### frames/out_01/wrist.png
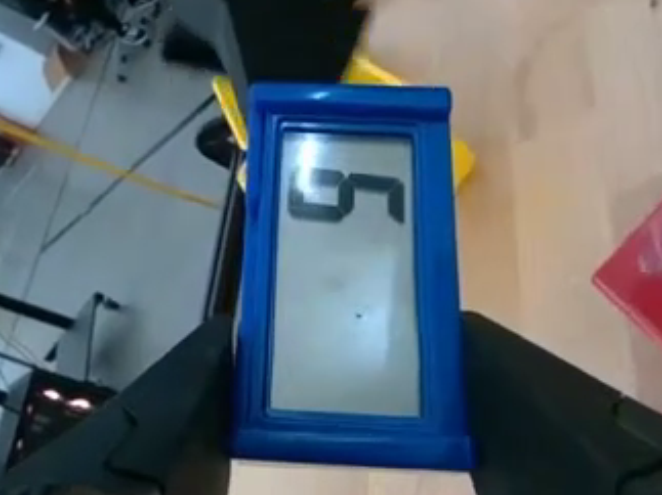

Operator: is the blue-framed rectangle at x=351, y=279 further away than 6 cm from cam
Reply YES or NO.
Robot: YES
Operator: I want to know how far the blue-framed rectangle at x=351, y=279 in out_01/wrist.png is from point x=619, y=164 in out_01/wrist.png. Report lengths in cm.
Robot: 23 cm
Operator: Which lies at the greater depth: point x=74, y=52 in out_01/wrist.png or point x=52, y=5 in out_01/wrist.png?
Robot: point x=74, y=52 in out_01/wrist.png
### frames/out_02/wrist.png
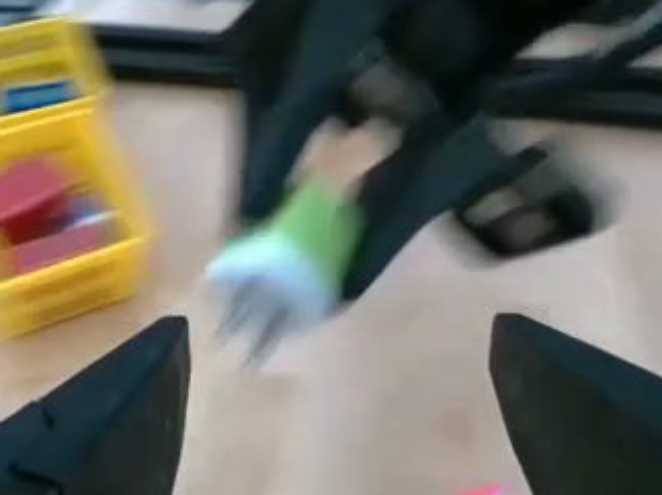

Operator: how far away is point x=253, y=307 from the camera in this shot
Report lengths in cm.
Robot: 17 cm
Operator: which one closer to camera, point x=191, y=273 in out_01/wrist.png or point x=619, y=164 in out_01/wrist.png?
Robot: point x=619, y=164 in out_01/wrist.png
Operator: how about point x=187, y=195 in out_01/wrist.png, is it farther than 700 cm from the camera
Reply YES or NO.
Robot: NO
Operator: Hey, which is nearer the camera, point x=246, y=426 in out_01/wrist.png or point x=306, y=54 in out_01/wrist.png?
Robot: point x=246, y=426 in out_01/wrist.png
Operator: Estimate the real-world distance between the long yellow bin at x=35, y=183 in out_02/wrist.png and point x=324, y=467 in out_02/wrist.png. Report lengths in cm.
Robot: 24 cm
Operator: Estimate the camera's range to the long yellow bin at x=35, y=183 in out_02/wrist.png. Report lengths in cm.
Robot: 40 cm
